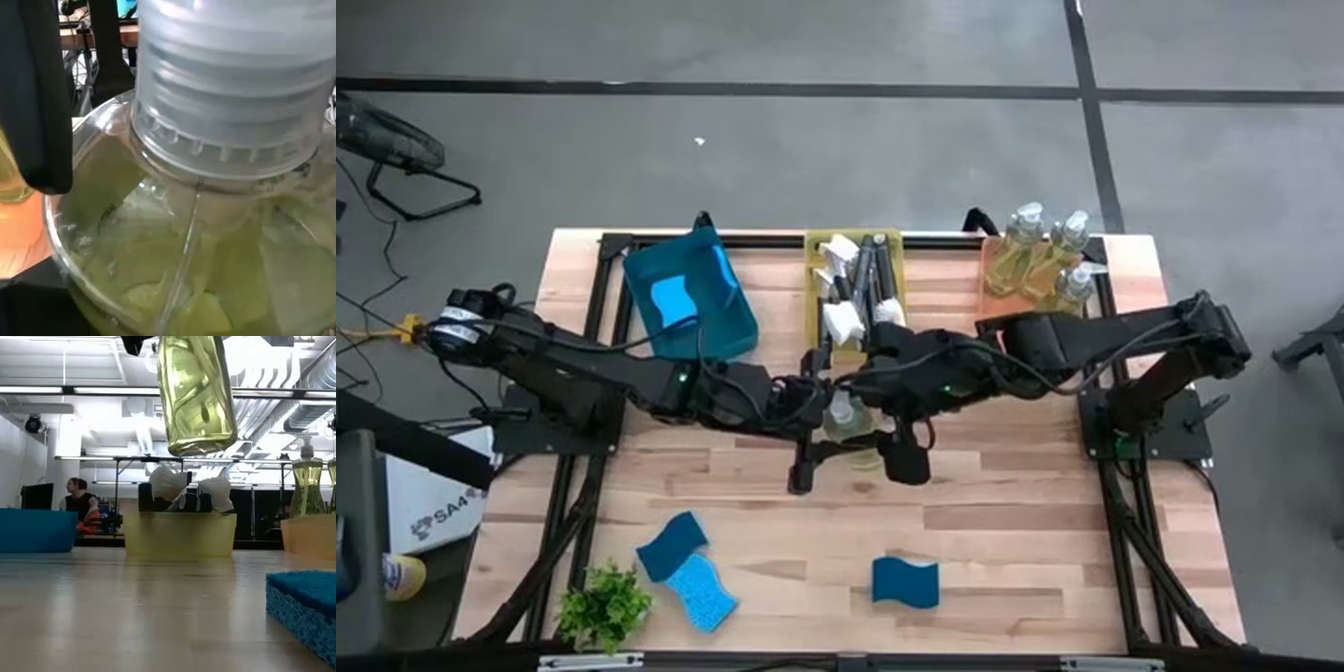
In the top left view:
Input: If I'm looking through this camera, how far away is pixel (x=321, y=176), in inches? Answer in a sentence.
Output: In camera coordinates, pixel (x=321, y=176) has a depth of 2.7 inches.
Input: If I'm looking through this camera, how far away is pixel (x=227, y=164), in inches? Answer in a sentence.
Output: In camera coordinates, pixel (x=227, y=164) has a depth of 2.6 inches.
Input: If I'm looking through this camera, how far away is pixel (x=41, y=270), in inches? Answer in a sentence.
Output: In camera coordinates, pixel (x=41, y=270) has a depth of 2.4 inches.
